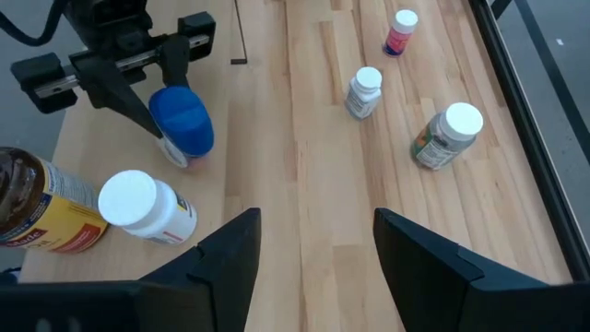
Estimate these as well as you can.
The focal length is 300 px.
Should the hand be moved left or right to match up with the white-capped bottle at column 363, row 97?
I'd say right.

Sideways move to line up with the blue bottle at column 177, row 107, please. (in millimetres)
Maybe 107 millimetres left.

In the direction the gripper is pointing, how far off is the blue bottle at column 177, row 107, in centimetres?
Around 15.3 centimetres forward.

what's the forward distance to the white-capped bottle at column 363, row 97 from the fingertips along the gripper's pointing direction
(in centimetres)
Still 38.4 centimetres.

